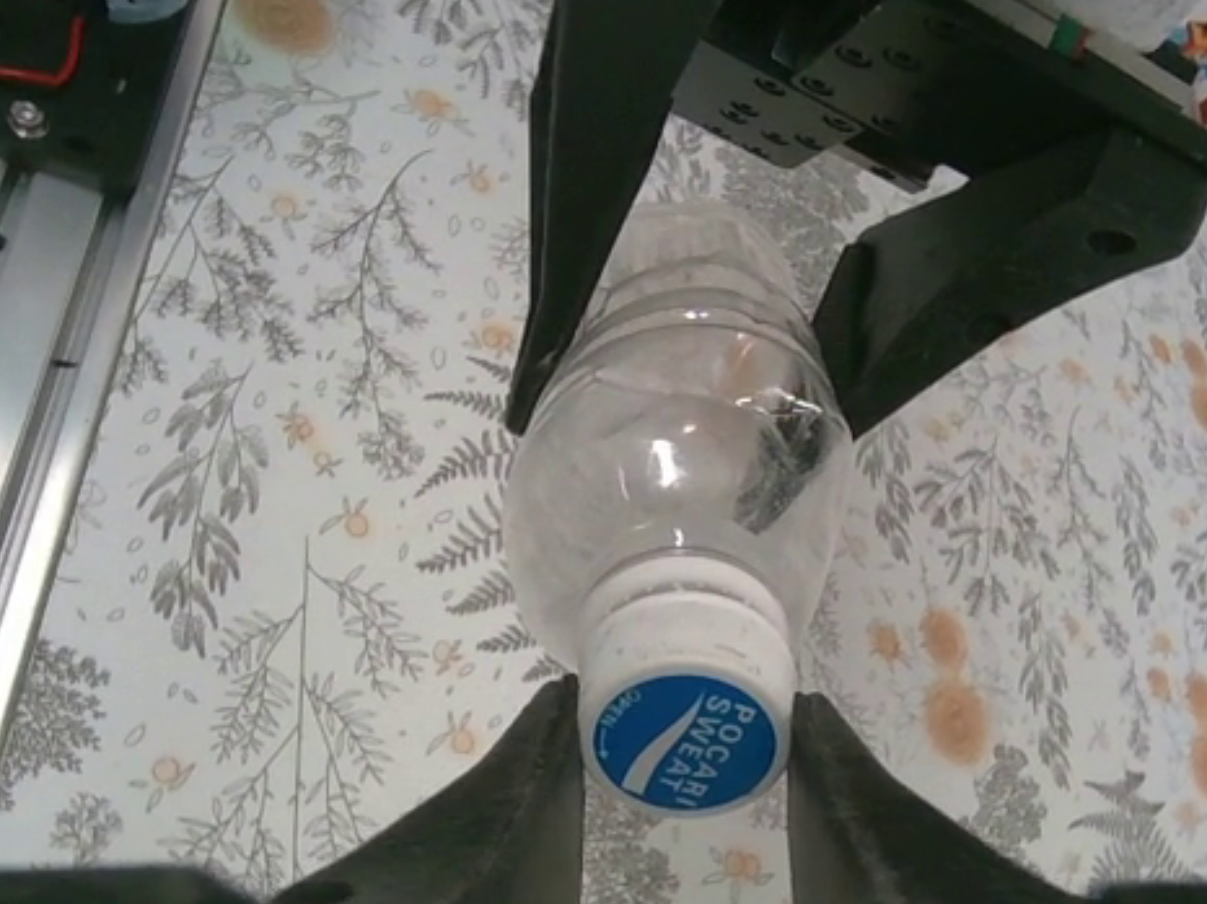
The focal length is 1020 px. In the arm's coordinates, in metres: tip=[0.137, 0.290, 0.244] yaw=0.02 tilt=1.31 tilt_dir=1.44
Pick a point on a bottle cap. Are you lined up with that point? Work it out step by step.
Bottle cap: at (682, 718)
Going straight down, the gripper lands at: (692, 714)
Error right in the picture ≈ -0.008 m
Error up in the picture ≈ -0.005 m
Picture right, in the arm's axes = (cos(yaw), sin(yaw)) = (cos(0.02), sin(0.02)) = (1.000, 0.020)
Picture up, in the arm's axes = (-sin(yaw), cos(yaw)) = (-0.020, 1.000)
Move = error right * picture right + error up * picture up = -0.008 * (1.000, 0.020) + (-0.005) * (-0.020, 1.000) = (-0.008, -0.005) m
Target = tip + move = (0.137, 0.290) + (-0.008, -0.005) = (0.129, 0.285) m
Length of the move = sqrt((-0.008)^2 + (-0.005)^2) = 0.009 m
Lined up (within 0.02 m)? 0.009 < 0.02, so yes
